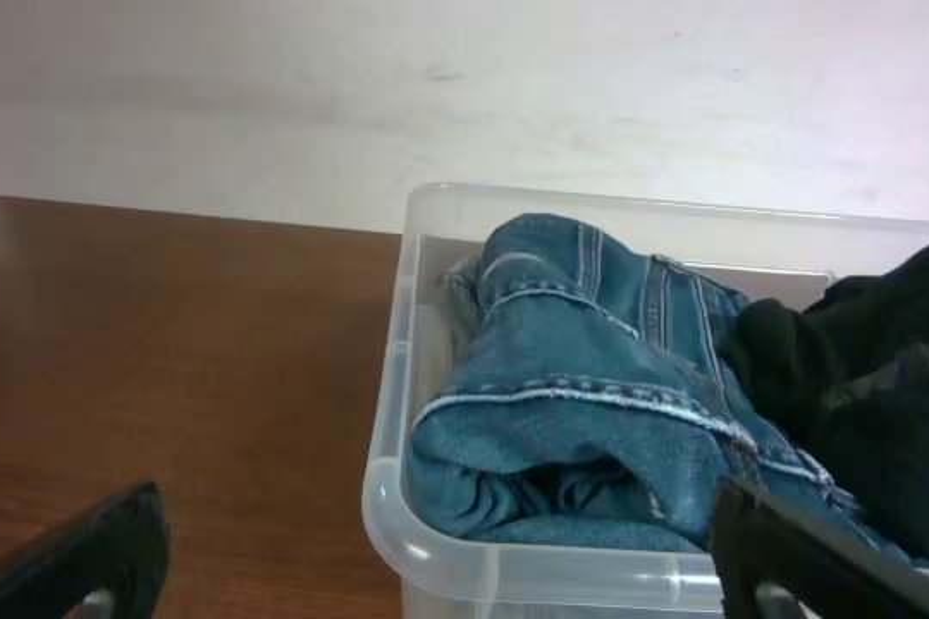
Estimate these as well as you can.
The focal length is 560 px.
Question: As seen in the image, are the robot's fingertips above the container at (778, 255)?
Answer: No.

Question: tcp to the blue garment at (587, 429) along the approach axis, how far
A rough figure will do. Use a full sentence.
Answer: The fingertips would draw level with the blue garment at (587, 429) after a forward move of 7 cm.

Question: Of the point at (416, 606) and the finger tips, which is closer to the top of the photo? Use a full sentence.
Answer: The finger tips are nearer the top of the photo than the point at (416, 606).

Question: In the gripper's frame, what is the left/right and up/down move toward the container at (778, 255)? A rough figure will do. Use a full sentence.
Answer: The in-plane displacement from the gripper axis to the container at (778, 255) amounts to 23 cm to the right and 6 cm down.

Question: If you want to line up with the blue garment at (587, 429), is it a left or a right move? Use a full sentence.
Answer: The blue garment at (587, 429) is positioned to the gripper's right.

